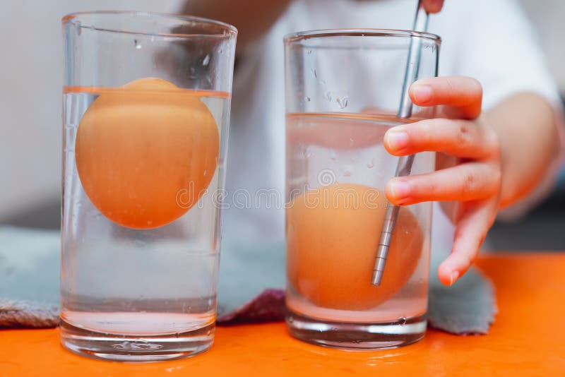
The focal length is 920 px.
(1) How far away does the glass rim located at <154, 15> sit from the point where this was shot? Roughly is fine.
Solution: 0.33 meters
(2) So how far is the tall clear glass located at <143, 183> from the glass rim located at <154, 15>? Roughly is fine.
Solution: 0.06 meters
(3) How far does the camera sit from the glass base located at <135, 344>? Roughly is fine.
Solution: 0.34 meters
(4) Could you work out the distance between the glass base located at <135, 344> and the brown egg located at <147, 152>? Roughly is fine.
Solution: 0.07 meters
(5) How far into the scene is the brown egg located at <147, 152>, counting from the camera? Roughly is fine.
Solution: 0.33 meters
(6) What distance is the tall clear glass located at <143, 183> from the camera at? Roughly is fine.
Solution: 0.33 meters
